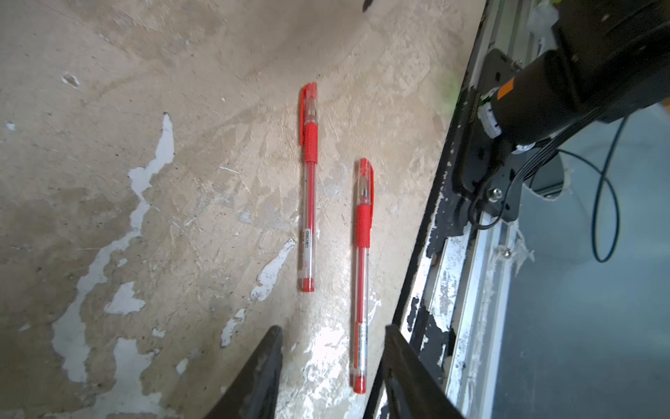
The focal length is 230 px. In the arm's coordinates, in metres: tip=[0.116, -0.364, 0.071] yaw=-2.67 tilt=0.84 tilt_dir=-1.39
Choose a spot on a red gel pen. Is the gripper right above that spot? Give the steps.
Red gel pen: at (308, 96)
Where the gripper would land: (304, 322)
Offset right in the image: about -0.005 m
Offset up in the image: about 0.152 m
Image right, in the arm's axes = (cos(yaw), sin(yaw)) = (cos(-2.67), sin(-2.67)) = (-0.891, -0.454)
Image up, in the arm's axes = (-sin(yaw), cos(yaw)) = (0.454, -0.891)
Move = offset right * image right + offset up * image up = -0.005 * (-0.891, -0.454) + 0.152 * (0.454, -0.891) = (0.073, -0.133) m
Target = tip + move = (0.116, -0.364) + (0.073, -0.133) = (0.189, -0.497) m
Distance to move = sqrt(0.073^2 + (-0.133)^2) = 0.152 m
Lined up (within 0.02 m)? 0.152 >= 0.02, so no
